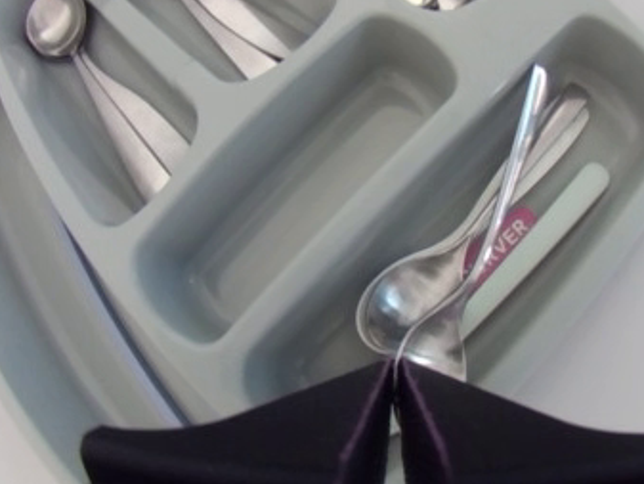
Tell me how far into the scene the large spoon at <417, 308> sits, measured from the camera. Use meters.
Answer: That's 0.139 m.
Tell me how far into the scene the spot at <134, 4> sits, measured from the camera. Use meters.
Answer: I'd estimate 0.211 m.
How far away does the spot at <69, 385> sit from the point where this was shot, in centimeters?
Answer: Its depth is about 17.3 cm.
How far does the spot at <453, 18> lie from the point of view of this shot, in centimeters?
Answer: Around 12.9 cm.
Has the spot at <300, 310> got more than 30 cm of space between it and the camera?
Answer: Nope
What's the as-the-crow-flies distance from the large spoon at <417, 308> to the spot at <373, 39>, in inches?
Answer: My estimate is 3.7 in.
